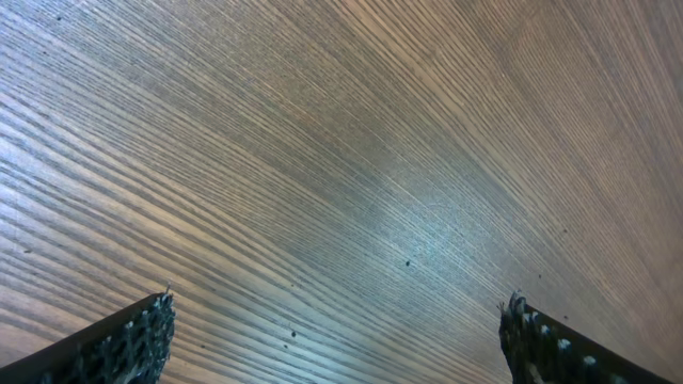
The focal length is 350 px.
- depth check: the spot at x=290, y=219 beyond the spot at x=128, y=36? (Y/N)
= Y.
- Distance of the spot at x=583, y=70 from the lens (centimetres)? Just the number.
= 23.9
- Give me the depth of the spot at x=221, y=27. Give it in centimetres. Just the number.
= 16.0
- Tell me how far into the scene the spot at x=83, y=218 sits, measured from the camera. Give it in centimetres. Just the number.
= 16.8
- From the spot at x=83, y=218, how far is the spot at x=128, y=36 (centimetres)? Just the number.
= 8.9
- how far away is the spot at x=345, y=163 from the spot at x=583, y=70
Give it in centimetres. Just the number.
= 18.3
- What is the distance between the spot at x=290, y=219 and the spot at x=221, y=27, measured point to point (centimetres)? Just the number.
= 10.6
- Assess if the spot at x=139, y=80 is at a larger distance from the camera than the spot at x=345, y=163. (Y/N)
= N.
